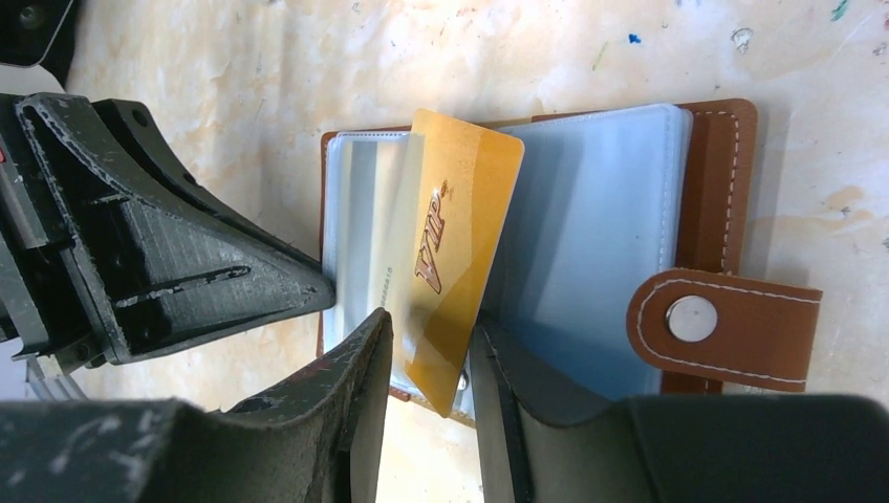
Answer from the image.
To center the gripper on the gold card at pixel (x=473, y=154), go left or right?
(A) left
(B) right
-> B
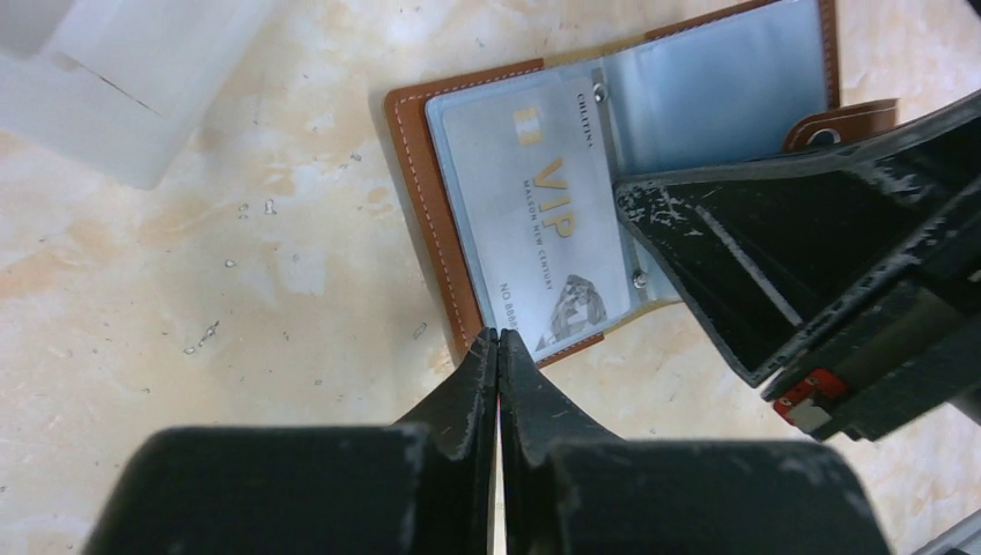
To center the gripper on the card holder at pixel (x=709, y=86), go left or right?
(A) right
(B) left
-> A
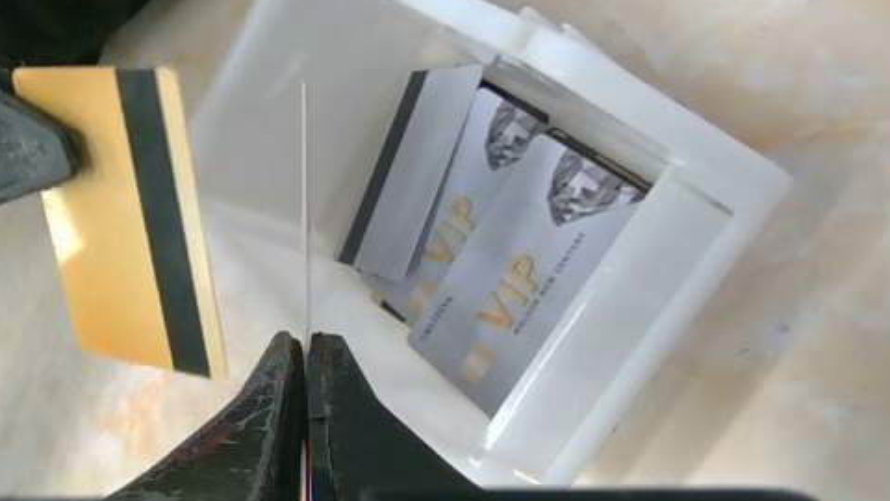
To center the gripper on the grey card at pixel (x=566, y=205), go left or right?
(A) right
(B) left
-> A
